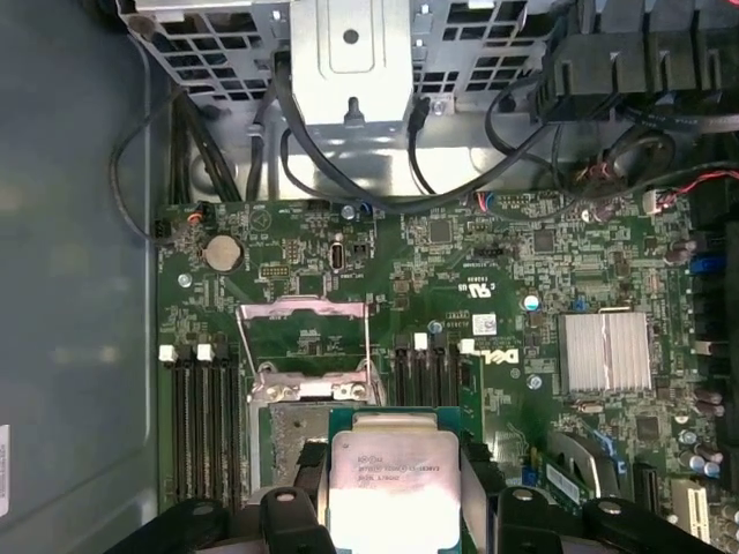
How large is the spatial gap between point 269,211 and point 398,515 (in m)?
0.18

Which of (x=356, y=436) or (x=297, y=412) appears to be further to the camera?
(x=297, y=412)

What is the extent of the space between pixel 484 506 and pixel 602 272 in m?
0.18

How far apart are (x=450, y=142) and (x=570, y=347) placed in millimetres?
137

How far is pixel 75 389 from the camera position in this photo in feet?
0.63

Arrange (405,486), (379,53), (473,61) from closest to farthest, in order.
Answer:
(405,486) < (379,53) < (473,61)

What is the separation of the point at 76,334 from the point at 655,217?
0.985 feet

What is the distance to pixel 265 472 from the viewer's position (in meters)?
0.25

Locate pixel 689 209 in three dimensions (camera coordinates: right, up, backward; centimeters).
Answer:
(18.3, 4.1, -25.7)

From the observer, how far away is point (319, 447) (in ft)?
0.49

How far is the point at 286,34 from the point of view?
8.14 inches

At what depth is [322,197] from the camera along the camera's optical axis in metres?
0.26

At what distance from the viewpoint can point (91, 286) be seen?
20.4 centimetres

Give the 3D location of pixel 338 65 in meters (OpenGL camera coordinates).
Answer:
(-0.011, 0.087, -0.183)

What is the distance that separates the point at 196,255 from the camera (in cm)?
25.7

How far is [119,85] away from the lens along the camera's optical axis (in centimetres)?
23.4

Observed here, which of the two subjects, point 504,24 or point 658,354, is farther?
point 658,354

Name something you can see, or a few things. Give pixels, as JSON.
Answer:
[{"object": "cpu cover", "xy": [303, 309]}]
